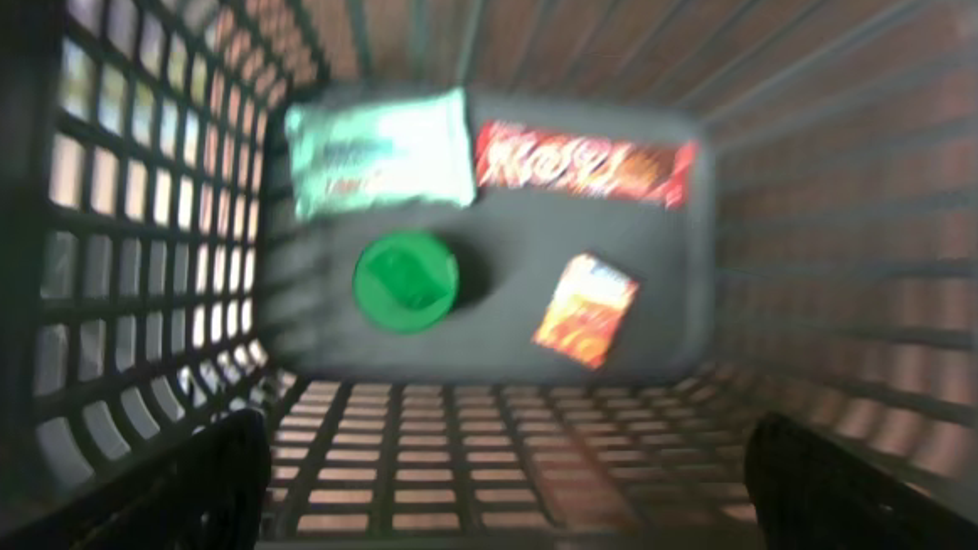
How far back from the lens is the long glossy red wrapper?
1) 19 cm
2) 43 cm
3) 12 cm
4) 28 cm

2

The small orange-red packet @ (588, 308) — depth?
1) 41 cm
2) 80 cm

1

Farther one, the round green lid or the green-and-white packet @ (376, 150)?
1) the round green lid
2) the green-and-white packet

2

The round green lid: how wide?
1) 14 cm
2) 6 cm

2

